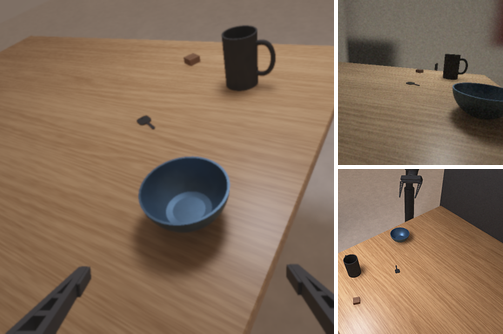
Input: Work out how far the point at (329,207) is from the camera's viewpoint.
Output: approx. 1135 mm
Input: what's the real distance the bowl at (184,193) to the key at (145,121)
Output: approx. 222 mm
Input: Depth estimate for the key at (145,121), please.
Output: approx. 616 mm
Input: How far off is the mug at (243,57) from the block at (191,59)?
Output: approx. 200 mm
